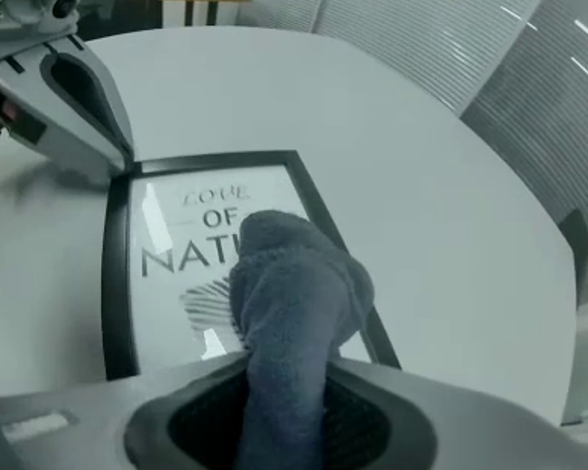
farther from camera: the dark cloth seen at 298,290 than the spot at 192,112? No
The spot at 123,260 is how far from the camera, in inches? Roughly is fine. Roughly 4 inches from the viewpoint.
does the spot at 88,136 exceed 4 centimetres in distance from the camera Yes
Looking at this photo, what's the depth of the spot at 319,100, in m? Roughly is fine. About 0.30 metres.
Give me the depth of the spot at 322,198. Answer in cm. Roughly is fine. Somewhere near 18 centimetres.
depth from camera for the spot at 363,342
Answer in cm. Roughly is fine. Its depth is about 13 centimetres.
